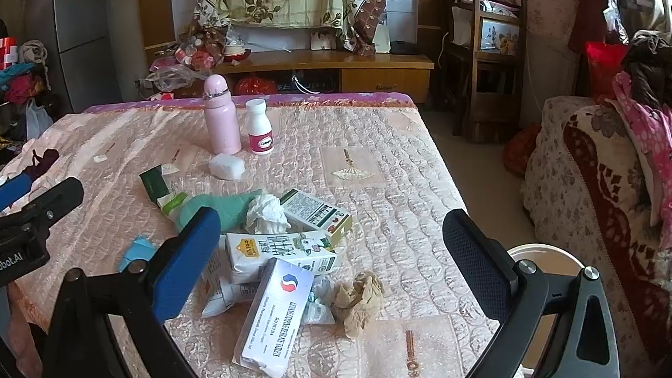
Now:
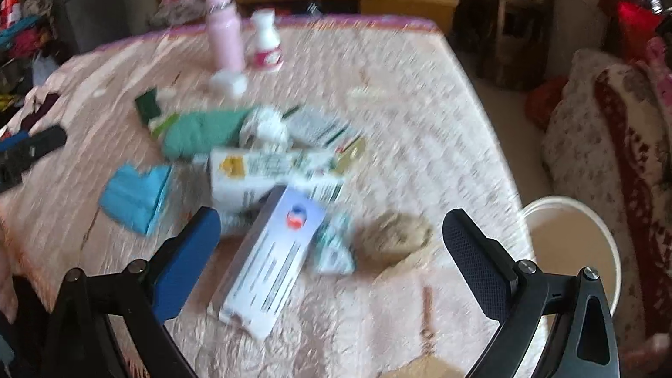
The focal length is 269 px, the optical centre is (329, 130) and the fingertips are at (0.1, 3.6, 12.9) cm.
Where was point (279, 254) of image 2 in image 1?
[280, 312]
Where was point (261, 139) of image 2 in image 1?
[264, 221]
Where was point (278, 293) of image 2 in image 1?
[285, 342]
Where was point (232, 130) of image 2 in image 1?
[239, 214]
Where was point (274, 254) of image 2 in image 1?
[276, 312]
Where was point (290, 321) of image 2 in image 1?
[301, 364]
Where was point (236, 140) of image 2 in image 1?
[243, 223]
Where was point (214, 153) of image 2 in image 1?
[229, 236]
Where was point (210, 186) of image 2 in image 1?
[231, 265]
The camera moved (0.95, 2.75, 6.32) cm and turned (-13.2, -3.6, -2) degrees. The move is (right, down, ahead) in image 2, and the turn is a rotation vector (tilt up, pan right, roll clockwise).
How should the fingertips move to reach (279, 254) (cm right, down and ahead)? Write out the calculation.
Match in image 1: (280, 312)
Lens distortion: too large to triangulate
Depth ≈ 17.5 cm
Right of the camera ≈ -3.5 cm
Down from the camera ≈ 8.9 cm
Offset = (right, down, depth) - fingertips = (-3.5, 8.9, 17.5) - (0.1, 3.6, 12.9) = (-3.6, 5.3, 4.6) cm
Between the fingers? no
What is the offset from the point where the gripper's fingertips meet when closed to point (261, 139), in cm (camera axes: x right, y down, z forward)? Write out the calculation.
Match in image 1: (264, 221)
Lens distortion: too large to triangulate
Depth ≈ 27.9 cm
Right of the camera ≈ -7.2 cm
Down from the camera ≈ 1.0 cm
Offset = (right, down, depth) - fingertips = (-7.2, 1.0, 27.9) - (0.1, 3.6, 12.9) = (-7.3, -2.6, 15.0) cm
Between the fingers? no
